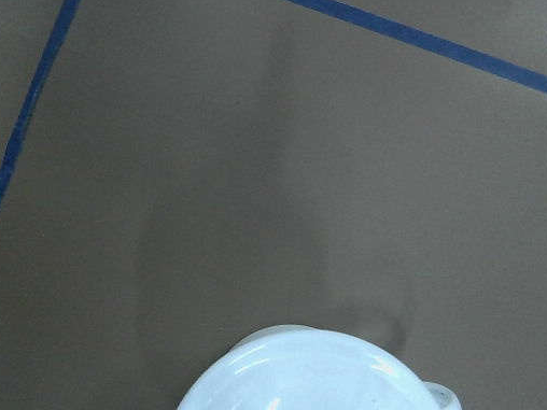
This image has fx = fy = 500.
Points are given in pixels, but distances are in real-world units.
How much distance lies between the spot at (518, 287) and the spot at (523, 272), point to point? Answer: approximately 1.0 cm
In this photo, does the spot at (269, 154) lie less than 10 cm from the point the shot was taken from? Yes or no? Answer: no
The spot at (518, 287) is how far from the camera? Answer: approximately 29.7 cm
